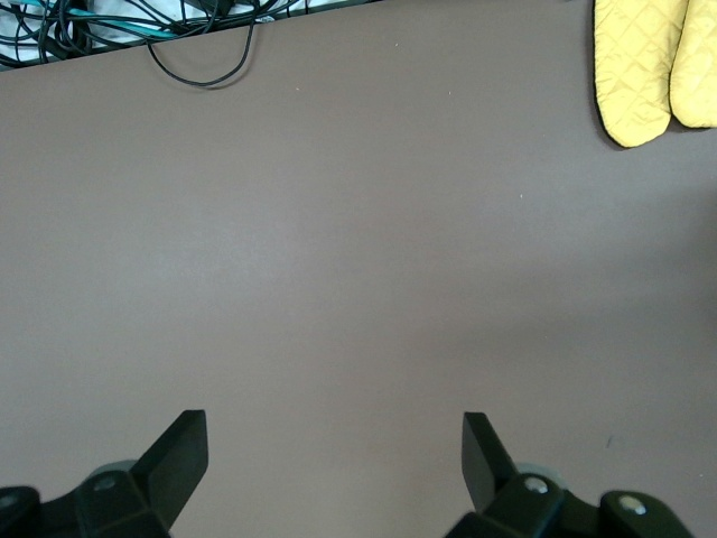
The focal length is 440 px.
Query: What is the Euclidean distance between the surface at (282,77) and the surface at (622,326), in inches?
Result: My estimate is 23.9 inches.
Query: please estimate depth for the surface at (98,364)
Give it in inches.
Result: It's about 25.3 inches away.
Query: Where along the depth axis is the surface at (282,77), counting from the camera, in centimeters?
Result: It's about 62.3 centimeters away.
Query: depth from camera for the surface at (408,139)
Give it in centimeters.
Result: 62.0 centimeters.
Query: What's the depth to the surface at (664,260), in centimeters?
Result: 61.5 centimeters, roughly.
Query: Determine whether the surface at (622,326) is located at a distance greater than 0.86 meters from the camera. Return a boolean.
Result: False
